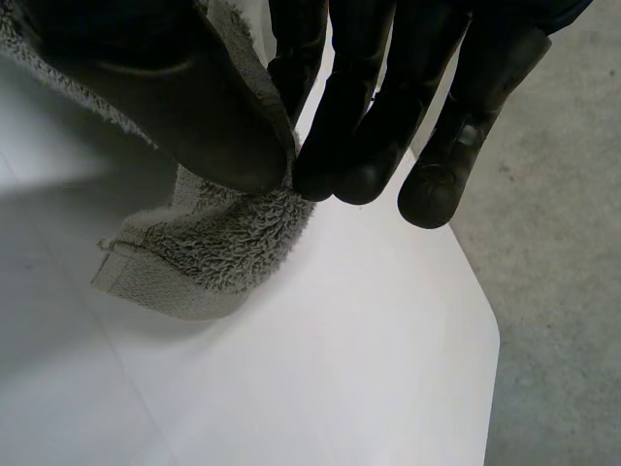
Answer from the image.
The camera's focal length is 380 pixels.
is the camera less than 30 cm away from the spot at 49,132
Yes.
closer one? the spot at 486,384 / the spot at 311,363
The spot at 311,363.
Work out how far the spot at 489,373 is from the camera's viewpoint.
51.1 cm.
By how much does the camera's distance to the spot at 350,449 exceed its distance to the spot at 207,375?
5.6 cm.
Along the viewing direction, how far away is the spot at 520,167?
54.6 cm.
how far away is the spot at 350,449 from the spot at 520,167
47.2 cm.
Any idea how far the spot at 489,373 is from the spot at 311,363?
37.5 cm.
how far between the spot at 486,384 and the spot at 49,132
52.5 cm.
